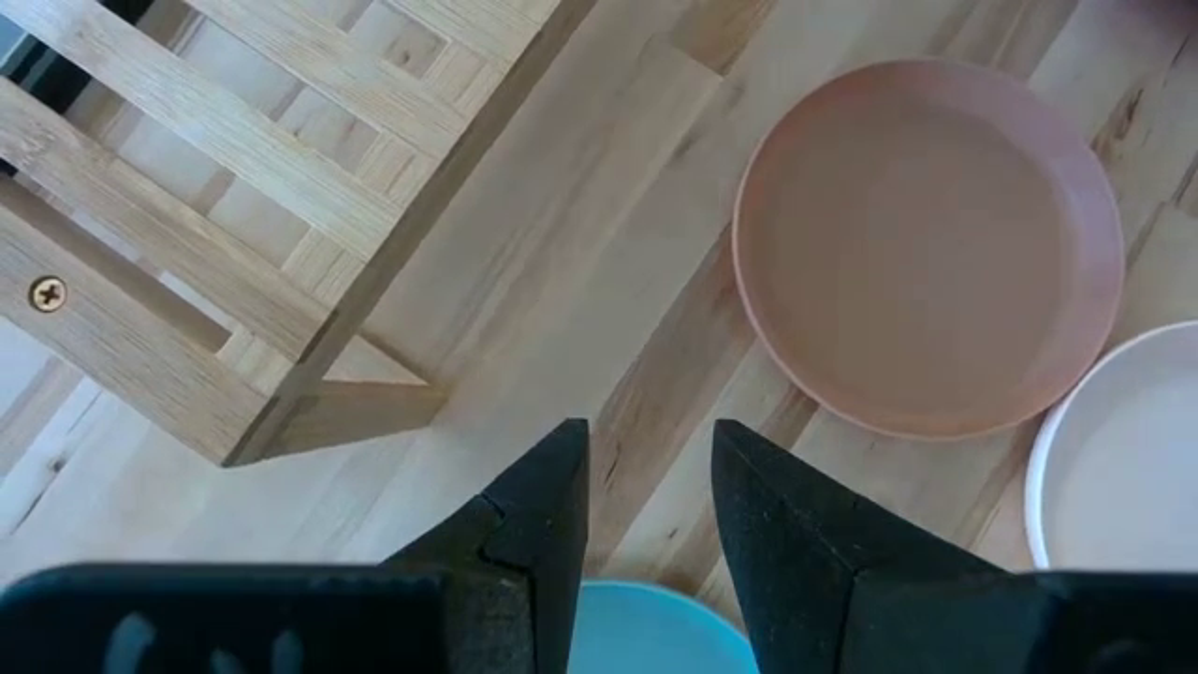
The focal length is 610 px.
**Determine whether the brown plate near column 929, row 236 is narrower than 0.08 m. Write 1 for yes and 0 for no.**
0

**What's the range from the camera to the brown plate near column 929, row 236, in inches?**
The camera is 12.2 in from the brown plate near column 929, row 236.

